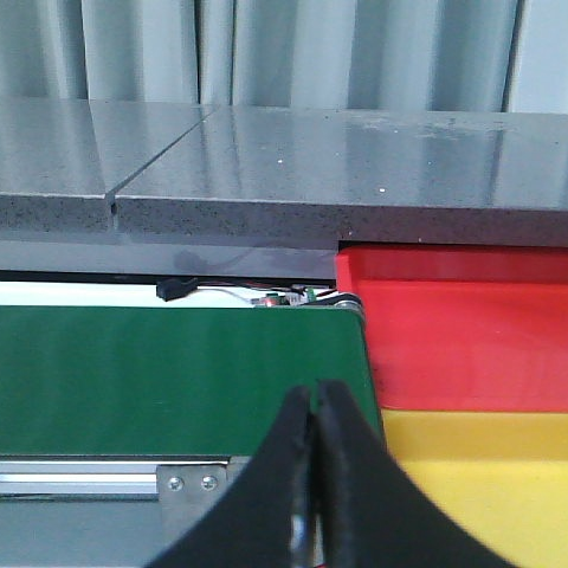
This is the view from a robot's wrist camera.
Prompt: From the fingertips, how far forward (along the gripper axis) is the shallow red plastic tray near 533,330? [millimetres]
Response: Estimated 372 mm.

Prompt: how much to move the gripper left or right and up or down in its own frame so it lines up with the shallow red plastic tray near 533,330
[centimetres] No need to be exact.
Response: Go 19 cm to the right and 16 cm down.

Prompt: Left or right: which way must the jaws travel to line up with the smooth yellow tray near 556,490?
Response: From what I can see, right.

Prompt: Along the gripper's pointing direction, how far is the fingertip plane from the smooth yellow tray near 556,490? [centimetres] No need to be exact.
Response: Still 19 cm.

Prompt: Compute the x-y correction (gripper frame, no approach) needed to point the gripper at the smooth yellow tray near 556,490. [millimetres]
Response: The sideways and vertical offset from the gripper's axis to the smooth yellow tray near 556,490 is 144 mm to the right and 177 mm down.

